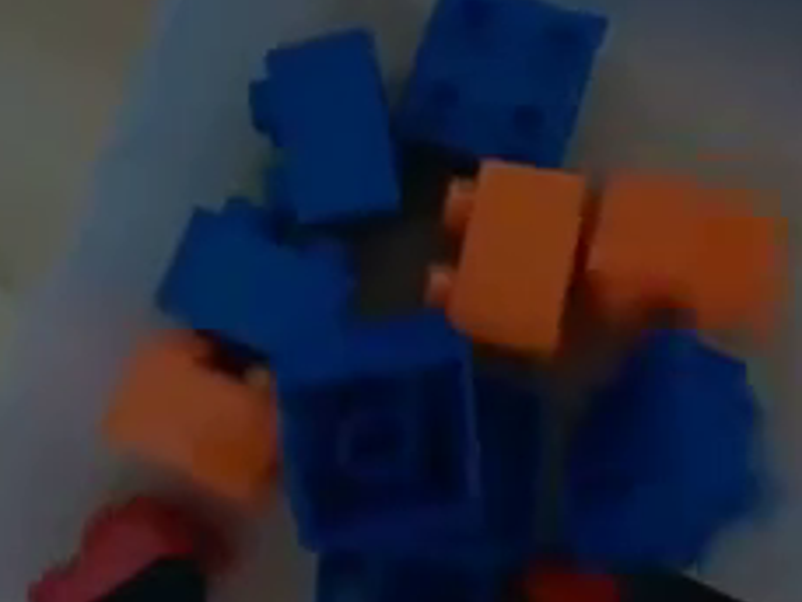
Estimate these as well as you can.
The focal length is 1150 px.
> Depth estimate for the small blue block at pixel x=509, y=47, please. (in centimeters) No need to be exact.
21 centimeters.
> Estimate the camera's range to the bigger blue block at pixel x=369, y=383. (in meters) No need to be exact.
0.19 meters.
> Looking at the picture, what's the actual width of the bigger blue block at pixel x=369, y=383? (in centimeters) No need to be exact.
3 centimeters.
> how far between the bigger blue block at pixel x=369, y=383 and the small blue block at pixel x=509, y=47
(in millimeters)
71 millimeters.
